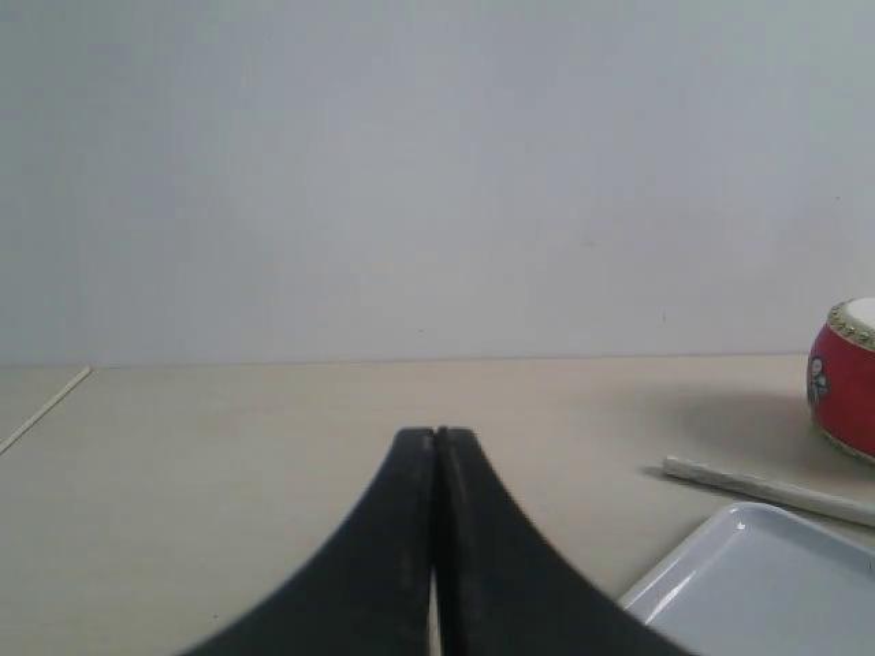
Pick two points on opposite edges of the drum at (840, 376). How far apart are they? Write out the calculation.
Real size ≈ 11.2 cm
Edge pixels: (840, 304), (840, 446)
Size in pixels = 446 − 304 = 142 px
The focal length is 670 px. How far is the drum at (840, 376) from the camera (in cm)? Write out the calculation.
Depth = focal length × real size / size in pixels = 670 × 11.2 / 142 = 52.8 cm
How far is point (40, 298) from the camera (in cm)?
69.5
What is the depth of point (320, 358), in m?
0.721
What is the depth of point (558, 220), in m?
0.663
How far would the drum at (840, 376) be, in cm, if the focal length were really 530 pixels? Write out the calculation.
Depth = focal length × real size / size in pixels = 530 × 11.2 / 142 = 41.8 cm
